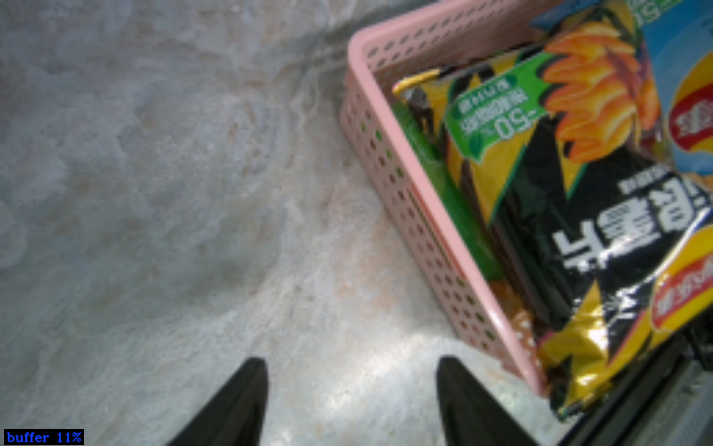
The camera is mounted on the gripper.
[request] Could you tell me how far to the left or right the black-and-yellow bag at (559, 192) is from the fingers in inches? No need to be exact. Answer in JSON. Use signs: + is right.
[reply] {"right_in": 5}
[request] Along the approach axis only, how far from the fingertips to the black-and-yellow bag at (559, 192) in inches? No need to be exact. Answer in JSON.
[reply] {"estimate_in": 3}
